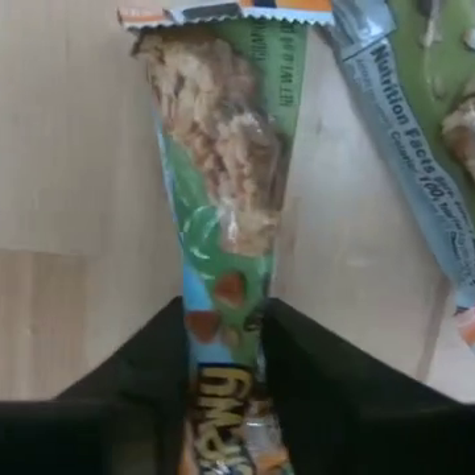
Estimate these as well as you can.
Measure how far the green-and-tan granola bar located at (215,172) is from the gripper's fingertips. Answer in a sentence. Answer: The gap from the gripper tips to the green-and-tan granola bar located at (215,172) is around 4.2 cm.
